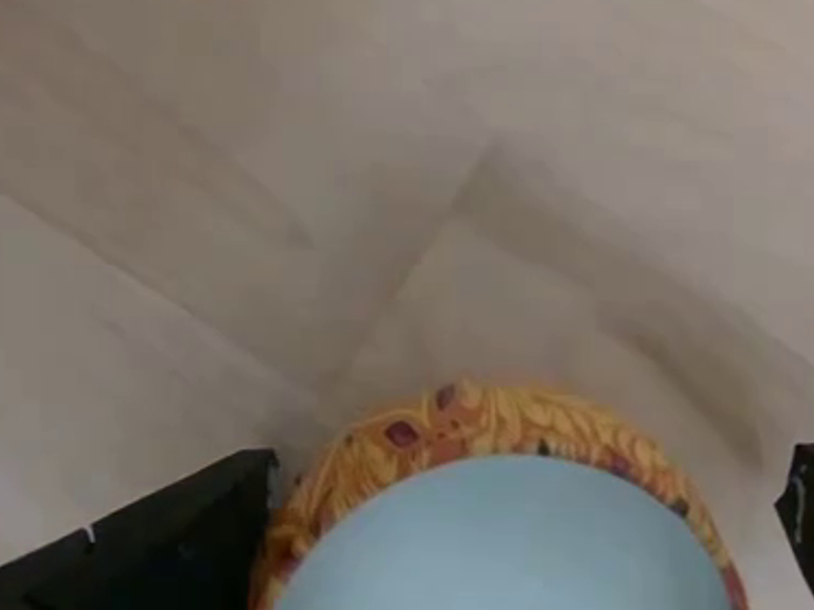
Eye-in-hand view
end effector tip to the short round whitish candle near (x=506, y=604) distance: 1.0 in
